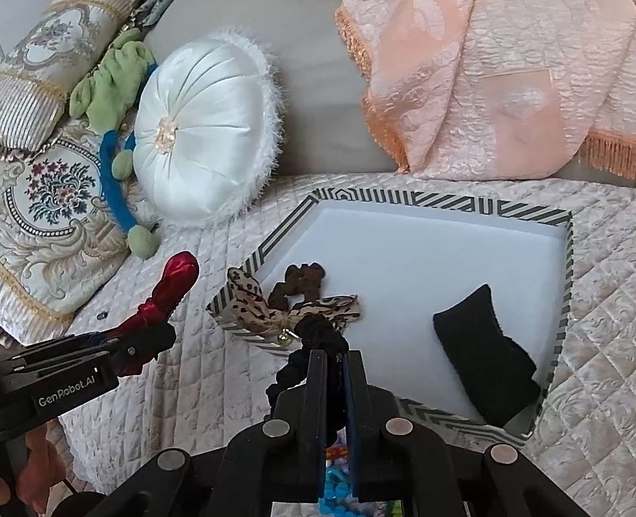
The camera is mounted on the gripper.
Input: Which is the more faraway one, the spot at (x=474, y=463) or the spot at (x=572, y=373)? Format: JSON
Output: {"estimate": "spot at (x=572, y=373)"}
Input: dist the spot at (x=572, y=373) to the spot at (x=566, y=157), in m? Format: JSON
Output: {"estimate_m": 0.271}
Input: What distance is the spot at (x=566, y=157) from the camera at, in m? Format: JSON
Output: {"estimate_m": 0.318}
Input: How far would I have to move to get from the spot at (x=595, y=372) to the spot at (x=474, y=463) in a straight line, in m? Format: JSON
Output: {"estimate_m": 0.215}
